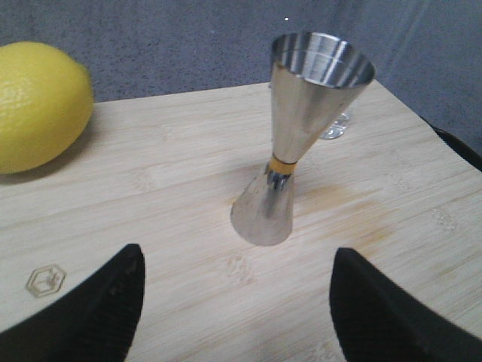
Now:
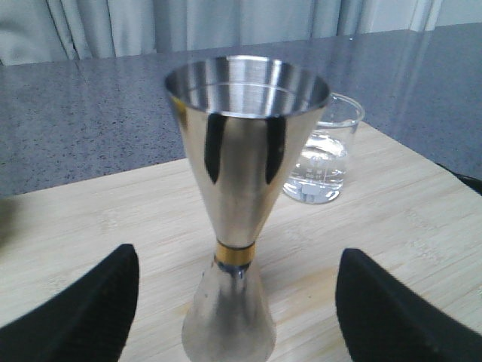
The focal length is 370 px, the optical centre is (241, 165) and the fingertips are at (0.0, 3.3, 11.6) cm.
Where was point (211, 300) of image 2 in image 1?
[260, 195]
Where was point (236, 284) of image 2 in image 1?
[278, 187]
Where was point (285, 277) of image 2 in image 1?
[300, 188]
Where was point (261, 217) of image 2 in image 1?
[307, 147]
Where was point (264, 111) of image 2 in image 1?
[325, 76]
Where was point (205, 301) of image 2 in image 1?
[255, 196]
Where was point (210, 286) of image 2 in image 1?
[261, 186]
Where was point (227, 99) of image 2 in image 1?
[303, 62]
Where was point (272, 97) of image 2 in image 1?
[333, 66]
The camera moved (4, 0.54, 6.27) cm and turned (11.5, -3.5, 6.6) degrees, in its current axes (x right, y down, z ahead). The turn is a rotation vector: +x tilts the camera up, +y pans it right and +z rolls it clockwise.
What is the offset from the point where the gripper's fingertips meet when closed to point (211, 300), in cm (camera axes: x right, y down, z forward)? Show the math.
Same point in image 1: (260, 195)
Lens distortion: small
Corrected for the turn = (260, 195) rotated by (-11.5, 3.5, -6.6) degrees = (292, 268)
Disparity in x = 292 − 211 = 81 px
Pixels from centre = 292 − 241 = 51 px
Depth = (focal length × move right − pixels from centre × move ahead) ÷ disparity = (370 × 4 − 51 × 6.27) ÷ 81 = (1480 − 319.77) ÷ 81 = 1160.23 ÷ 81 = 14.3 cm
Right of the camera = (x − centre x) × depth ÷ focal length = (211 − 241) × 14.3 ÷ 370 = -1.2 cm
Down from the camera = (y − centre y) × depth ÷ focal length = (300 − 165) × 14.3 ÷ 370 = 5.2 cm
From the fingertips = (right, down, depth) − fingertips = (-1.2, 5.2, 14.3) − (0.0, 3.3, 11.6) = (-1.2, 1.9, 2.7) cm
Between the fingers? no
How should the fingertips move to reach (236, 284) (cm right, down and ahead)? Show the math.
Same point in image 1: (278, 187)
Lens distortion: small
Corrected for the turn = (278, 187) rotated by (-11.5, 3.5, -6.6) degrees = (309, 258)
Disparity in x = 309 − 236 = 73 px
Pixels from centre = 309 − 241 = 68 px
Depth = (focal length × move right − pixels from centre × move ahead) ÷ disparity = (370 × 4 − 68 × 6.27) ÷ 73 = (1480 − 426.36) ÷ 73 = 1053.64 ÷ 73 = 14.4 cm
Right of the camera = (x − centre x) × depth ÷ focal length = (236 − 241) × 14.4 ÷ 370 = -0.2 cm
Down from the camera = (y − centre y) × depth ÷ focal length = (284 − 165) × 14.4 ÷ 370 = 4.6 cm
From the fingertips = (right, down, depth) − fingertips = (-0.2, 4.6, 14.4) − (0.0, 3.3, 11.6) = (-0.2, 1.3, 2.8) cm
Between the fingers? no
